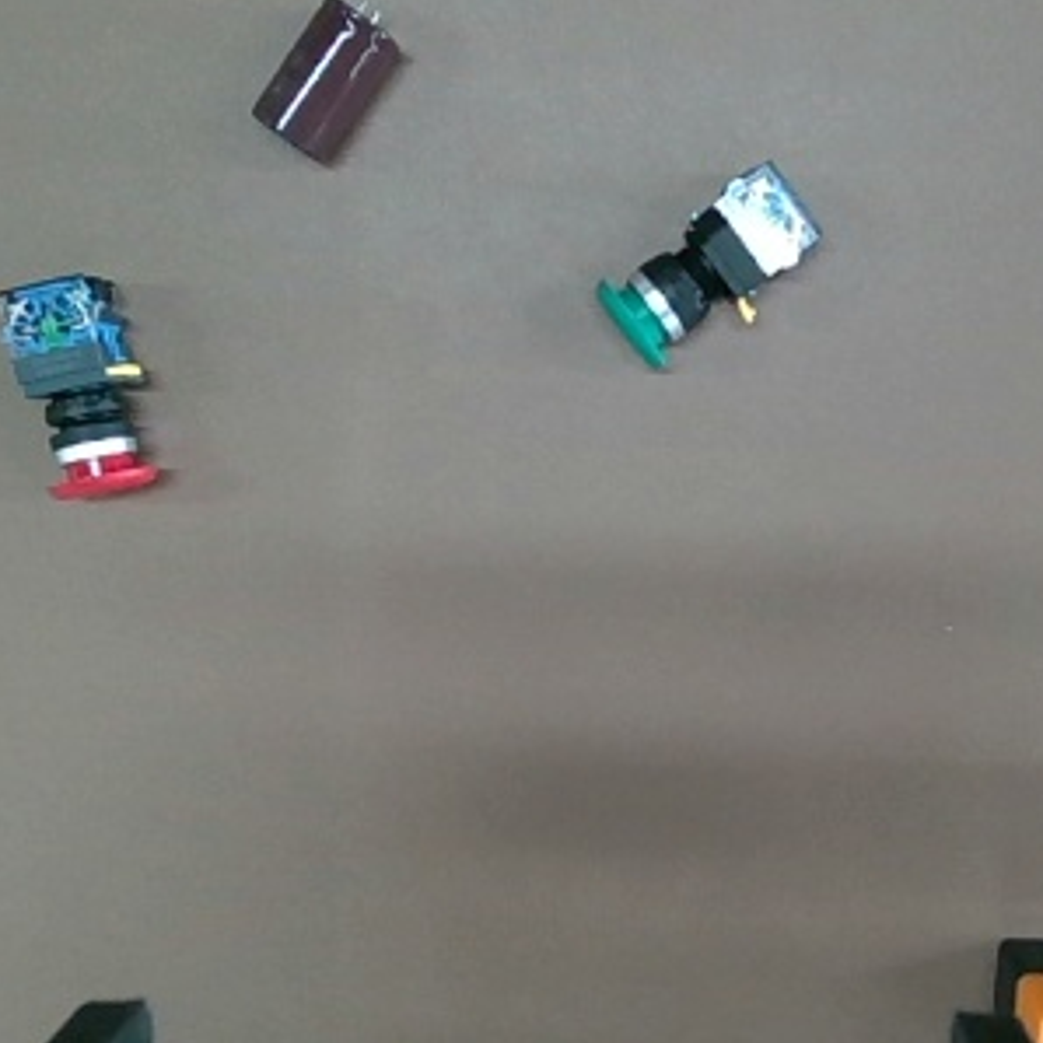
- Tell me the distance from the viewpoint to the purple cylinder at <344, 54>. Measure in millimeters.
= 475
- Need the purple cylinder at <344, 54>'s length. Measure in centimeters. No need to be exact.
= 5
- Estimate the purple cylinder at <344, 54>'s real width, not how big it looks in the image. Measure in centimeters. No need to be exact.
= 3
